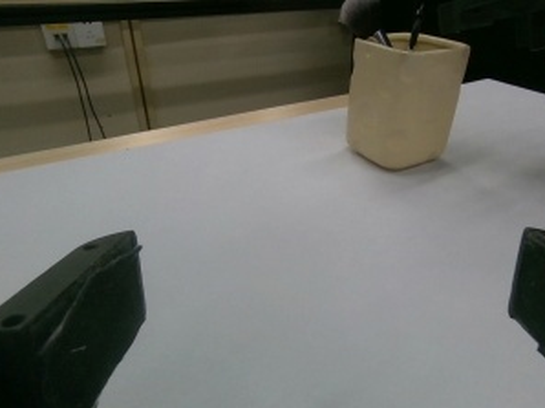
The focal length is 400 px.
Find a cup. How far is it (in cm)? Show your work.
Location: (406, 81)
Edge pixels: (398, 168), (411, 52)
Apparent span = √((411 − 398)² + (168 − 52)²) = 117 px
Real span ≈ 10.2 cm
Distance from the camera = focal length × real span ÷ apparent span = 400 × 10.2 ÷ 117 = 34.9 cm
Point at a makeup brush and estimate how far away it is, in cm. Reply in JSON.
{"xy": [366, 24], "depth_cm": 34.9}
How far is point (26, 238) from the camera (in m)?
0.28
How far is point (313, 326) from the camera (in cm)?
22.1
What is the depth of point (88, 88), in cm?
131.7
